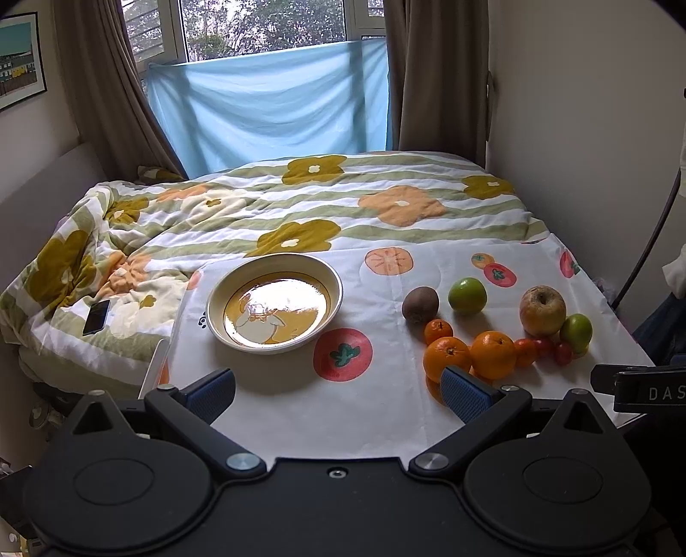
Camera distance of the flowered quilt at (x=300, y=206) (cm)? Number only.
107.9
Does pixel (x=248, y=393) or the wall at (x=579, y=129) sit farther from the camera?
wall at (x=579, y=129)
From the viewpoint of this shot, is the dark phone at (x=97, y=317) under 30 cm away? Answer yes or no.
no
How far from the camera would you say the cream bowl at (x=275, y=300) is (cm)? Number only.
47.9
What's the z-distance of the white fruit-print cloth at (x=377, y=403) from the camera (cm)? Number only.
35.3
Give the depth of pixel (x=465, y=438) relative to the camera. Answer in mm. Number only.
69
